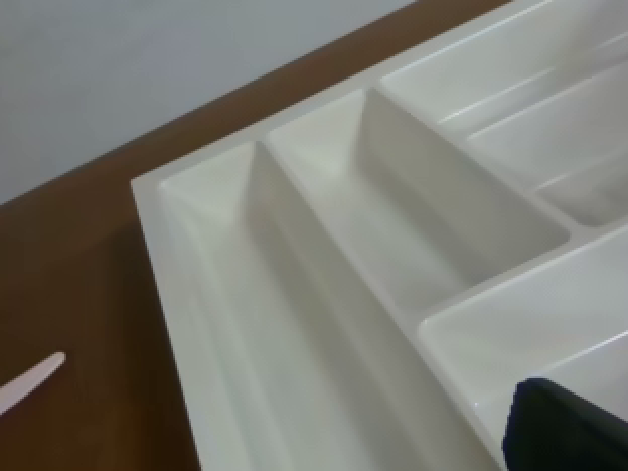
Distance of the point at <218, 238> relative to the point at <127, 65>? In centimeters, please. Roughly is fine. Digits only. -> 23
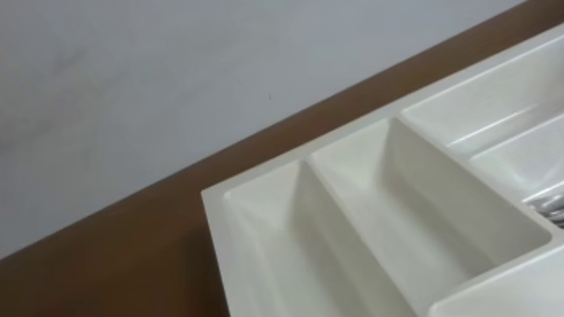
Distance of the point at <543, 81> relative to the point at <318, 45>? In centimeters, please. Roughly is fine. Digits only. -> 26
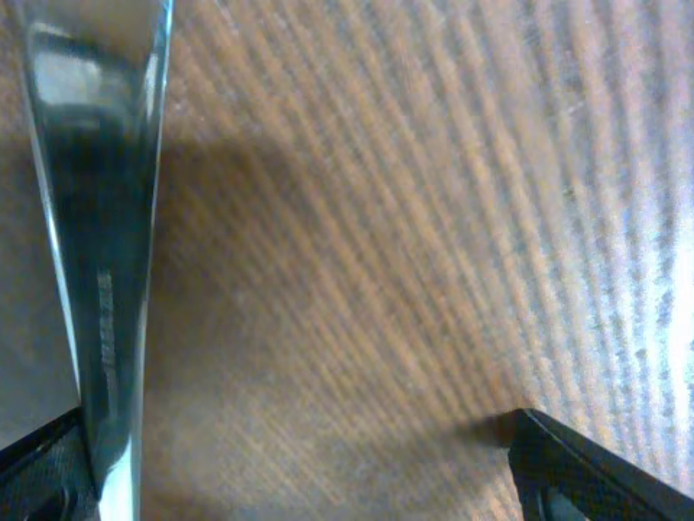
Distance of the point at <538, 126> relative to the point at <472, 478>? In centimeters, please. Roughly is fine. Digits only. -> 8
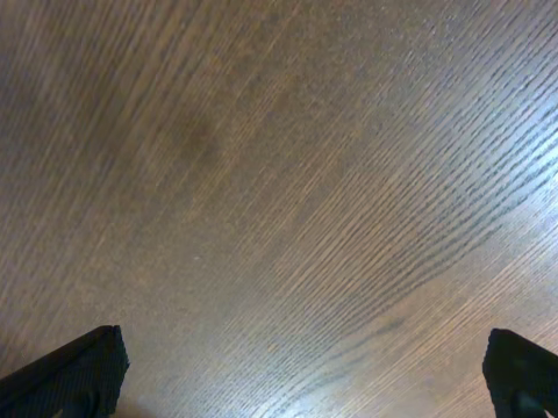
Distance of the point at <335, 380> relative to the point at <372, 70>? In centimeters, please. Roughly is fine. Digits only. -> 19
